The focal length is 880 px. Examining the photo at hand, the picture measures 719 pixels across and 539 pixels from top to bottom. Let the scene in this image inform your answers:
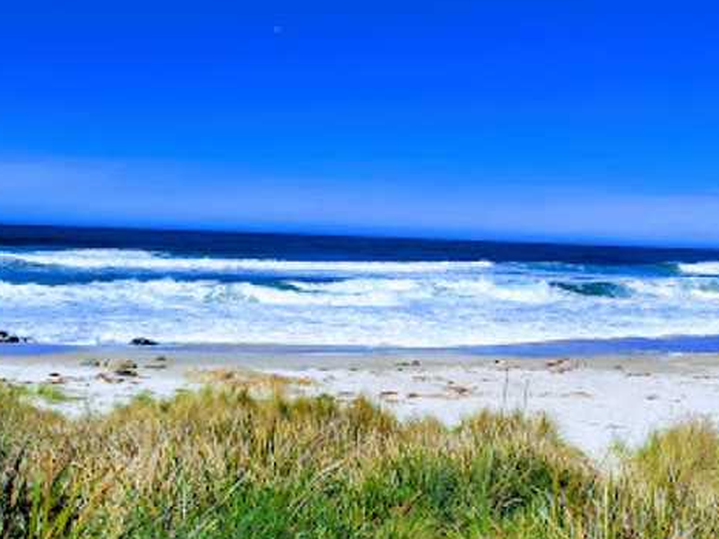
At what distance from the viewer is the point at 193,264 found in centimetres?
5172

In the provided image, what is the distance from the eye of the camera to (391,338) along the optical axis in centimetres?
2450

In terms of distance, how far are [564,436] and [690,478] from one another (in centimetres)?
424

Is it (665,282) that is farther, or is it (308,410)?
(665,282)

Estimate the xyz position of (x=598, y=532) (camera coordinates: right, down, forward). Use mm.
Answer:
(1081, 1199, 4233)

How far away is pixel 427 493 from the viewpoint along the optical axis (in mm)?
6477

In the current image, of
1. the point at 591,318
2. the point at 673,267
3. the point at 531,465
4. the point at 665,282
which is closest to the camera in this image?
the point at 531,465

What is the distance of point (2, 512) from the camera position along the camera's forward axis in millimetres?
4036

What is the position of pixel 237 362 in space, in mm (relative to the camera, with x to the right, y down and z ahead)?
(-2625, 1997, 18782)

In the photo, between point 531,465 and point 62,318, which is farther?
point 62,318

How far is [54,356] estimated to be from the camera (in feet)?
60.2

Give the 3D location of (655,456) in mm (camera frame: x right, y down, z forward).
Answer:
(2730, 1733, 8615)

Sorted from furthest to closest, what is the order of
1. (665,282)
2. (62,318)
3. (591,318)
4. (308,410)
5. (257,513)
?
(665,282) > (591,318) > (62,318) > (308,410) > (257,513)

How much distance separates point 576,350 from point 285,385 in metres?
11.6

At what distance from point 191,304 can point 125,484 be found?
26.8m

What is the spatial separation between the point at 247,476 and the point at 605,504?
6.99ft

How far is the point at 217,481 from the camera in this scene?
5292mm

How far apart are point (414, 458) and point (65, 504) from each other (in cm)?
313

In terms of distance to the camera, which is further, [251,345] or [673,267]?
[673,267]

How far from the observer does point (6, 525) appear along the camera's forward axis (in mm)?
4049

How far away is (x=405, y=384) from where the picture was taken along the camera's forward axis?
1618 cm

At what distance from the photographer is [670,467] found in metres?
7.10

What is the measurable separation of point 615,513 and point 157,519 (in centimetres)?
231
